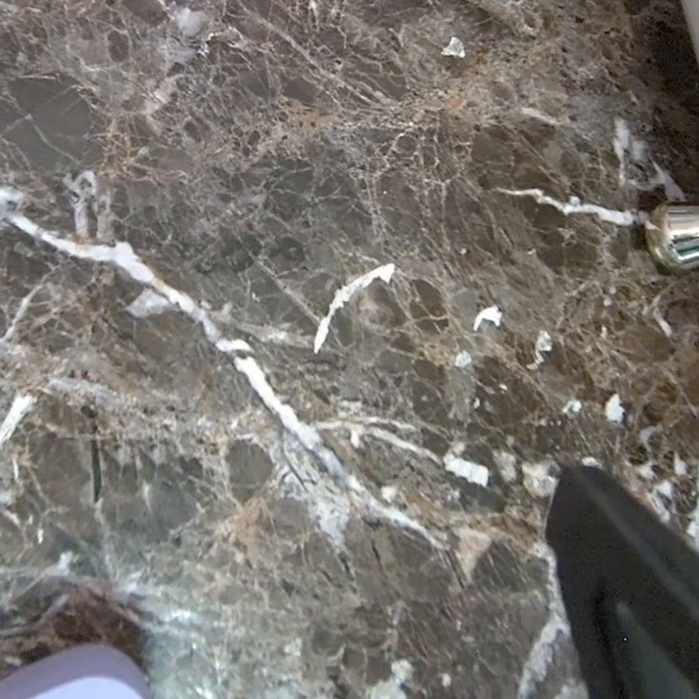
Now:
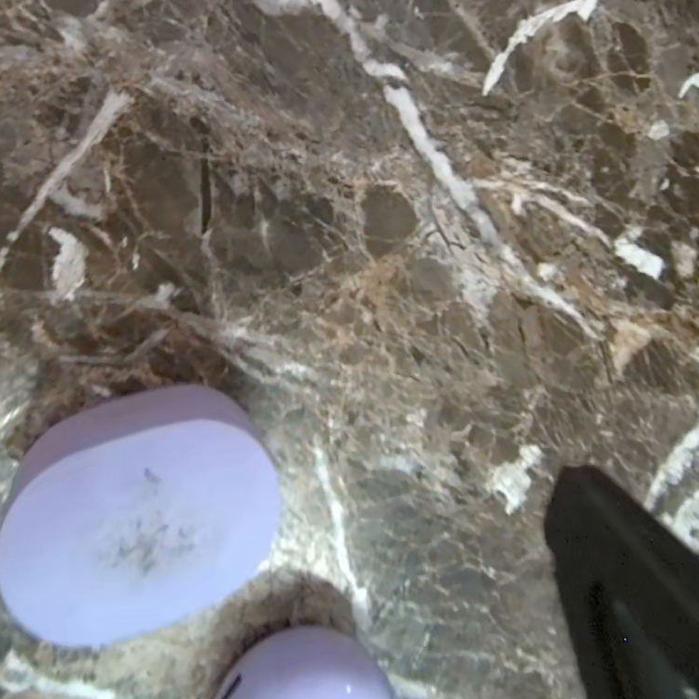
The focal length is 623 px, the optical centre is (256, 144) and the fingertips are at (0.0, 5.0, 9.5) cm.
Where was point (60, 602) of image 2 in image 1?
out of view
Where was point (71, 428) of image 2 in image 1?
out of view
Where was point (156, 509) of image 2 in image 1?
out of view
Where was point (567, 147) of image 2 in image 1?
[390, 384]
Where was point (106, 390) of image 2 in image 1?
[17, 659]
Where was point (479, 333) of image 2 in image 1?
[338, 558]
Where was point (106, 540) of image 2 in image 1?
out of view
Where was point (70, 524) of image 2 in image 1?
out of view
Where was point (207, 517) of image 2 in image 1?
out of view
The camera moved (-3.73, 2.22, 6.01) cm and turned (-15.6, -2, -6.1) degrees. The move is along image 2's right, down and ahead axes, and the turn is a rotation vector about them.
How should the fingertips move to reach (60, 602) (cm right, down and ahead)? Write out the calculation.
Match in image 1: out of view, so can't triangulate
Depth by eye ≈ 12.4 cm
Right of the camera ≈ -3.9 cm
Down from the camera ≈ 8.5 cm
Offset = (right, down, depth) − fingertips = (-3.9, 8.5, 12.4) − (0.0, 5.0, 9.5) = (-3.9, 3.5, 2.9) cm
Between the fingers? no
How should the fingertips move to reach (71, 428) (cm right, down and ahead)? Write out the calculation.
Match in image 1: out of view, so can't triangulate
Depth by eye ≈ 13.6 cm
Right of the camera ≈ -4.0 cm
Down from the camera ≈ 5.8 cm
Offset = (right, down, depth) − fingertips = (-4.0, 5.8, 13.6) − (0.0, 5.0, 9.5) = (-4.0, 0.8, 4.1) cm
Between the fingers? no
